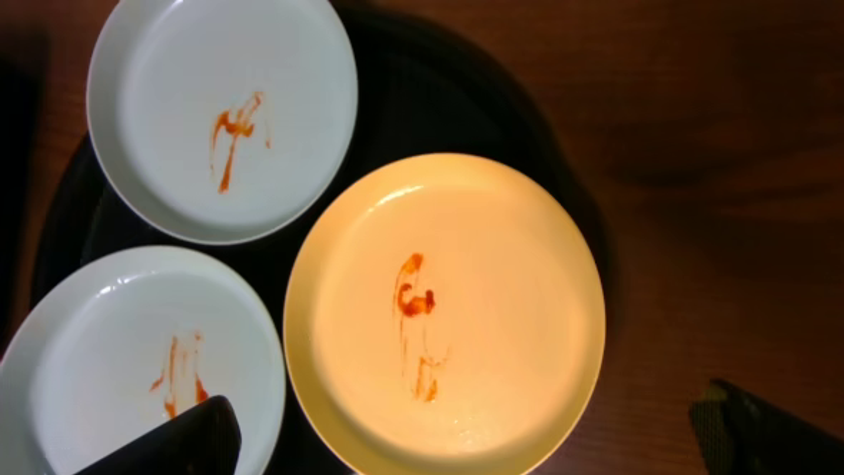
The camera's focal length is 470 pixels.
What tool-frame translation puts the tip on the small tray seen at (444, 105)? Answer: Left by 0.8 cm; up by 3.6 cm; forward by 23.6 cm.
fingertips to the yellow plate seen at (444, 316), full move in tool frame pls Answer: Left by 0.6 cm; down by 7.2 cm; forward by 15.6 cm.
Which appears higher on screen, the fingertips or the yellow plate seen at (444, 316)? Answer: The yellow plate seen at (444, 316).
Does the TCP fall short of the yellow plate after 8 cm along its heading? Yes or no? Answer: Yes.
